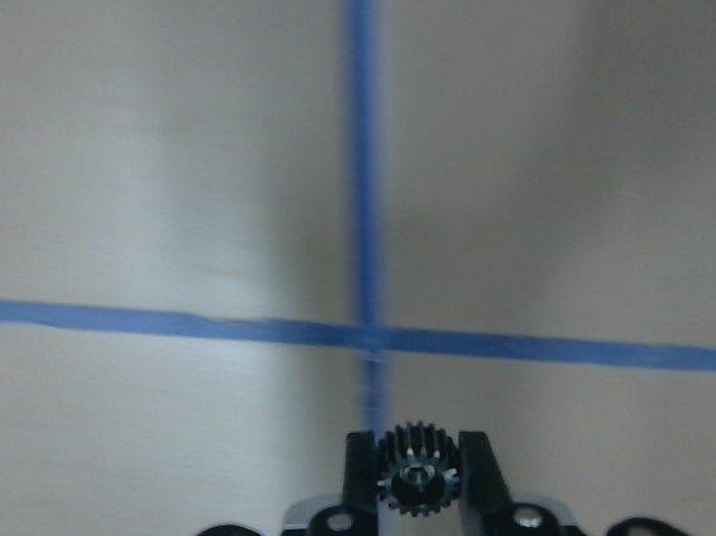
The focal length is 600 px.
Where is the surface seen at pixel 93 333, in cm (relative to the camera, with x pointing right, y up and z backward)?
(-11.6, -2.9, -26.6)

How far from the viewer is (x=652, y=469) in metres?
0.26

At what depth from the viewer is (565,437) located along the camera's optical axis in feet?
0.86

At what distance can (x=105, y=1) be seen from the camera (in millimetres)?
217

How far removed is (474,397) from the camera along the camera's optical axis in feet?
0.85

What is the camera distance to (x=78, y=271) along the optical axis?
0.26 meters

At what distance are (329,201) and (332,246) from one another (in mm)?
19

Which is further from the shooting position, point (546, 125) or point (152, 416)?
point (152, 416)

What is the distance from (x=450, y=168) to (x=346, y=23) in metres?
0.07

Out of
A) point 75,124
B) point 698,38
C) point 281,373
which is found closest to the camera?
point 698,38

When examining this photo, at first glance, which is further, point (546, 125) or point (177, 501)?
point (177, 501)

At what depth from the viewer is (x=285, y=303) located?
0.25m

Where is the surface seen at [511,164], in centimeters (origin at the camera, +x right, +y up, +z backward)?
(5.8, 3.9, -22.3)

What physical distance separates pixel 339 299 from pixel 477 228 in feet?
0.21

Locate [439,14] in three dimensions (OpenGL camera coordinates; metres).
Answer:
(0.028, 0.089, -0.207)

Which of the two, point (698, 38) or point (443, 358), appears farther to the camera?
point (443, 358)

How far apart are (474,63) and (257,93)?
3.16 inches

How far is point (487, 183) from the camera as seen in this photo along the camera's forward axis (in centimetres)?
22.6

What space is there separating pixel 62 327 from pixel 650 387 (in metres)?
0.25

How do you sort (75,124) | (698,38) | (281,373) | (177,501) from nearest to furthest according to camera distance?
(698,38) → (75,124) → (281,373) → (177,501)

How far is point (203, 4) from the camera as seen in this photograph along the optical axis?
0.702 feet

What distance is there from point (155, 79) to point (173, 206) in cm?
4.9

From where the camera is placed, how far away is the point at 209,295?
254mm
